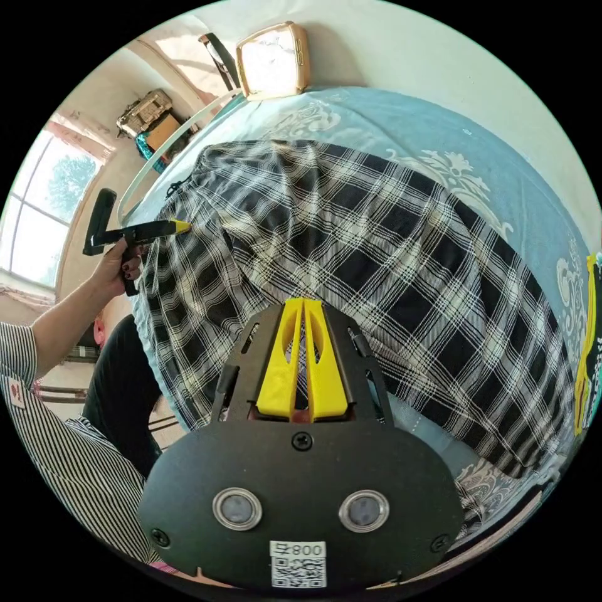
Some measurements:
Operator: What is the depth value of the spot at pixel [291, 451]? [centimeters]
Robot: 4.2 centimeters or so.
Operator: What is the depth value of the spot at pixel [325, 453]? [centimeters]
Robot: Maybe 4.2 centimeters.
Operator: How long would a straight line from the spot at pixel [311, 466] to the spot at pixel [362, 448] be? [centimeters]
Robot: That's roughly 1.6 centimeters.
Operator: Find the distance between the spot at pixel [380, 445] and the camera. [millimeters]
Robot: Somewhere near 42 millimeters.
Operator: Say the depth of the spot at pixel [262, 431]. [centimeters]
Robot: Depth: 4.7 centimeters.
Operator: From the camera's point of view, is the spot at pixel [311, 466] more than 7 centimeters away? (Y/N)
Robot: N.
